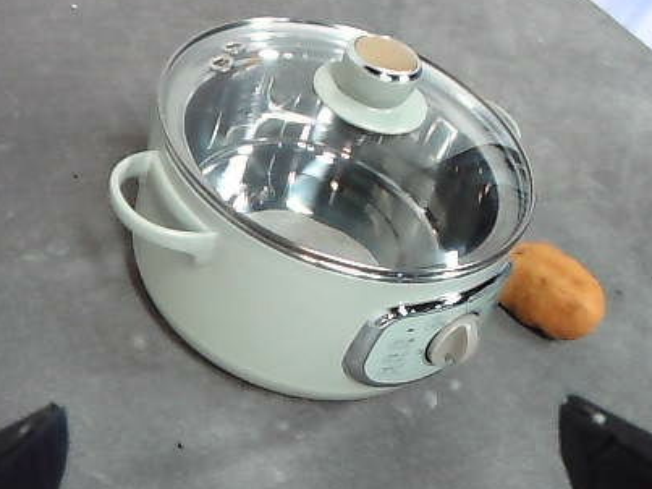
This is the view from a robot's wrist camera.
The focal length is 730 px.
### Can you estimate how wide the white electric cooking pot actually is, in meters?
The real-world width of the white electric cooking pot is close to 0.220m.

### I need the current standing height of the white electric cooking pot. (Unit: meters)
The white electric cooking pot rises 0.191m from the table.

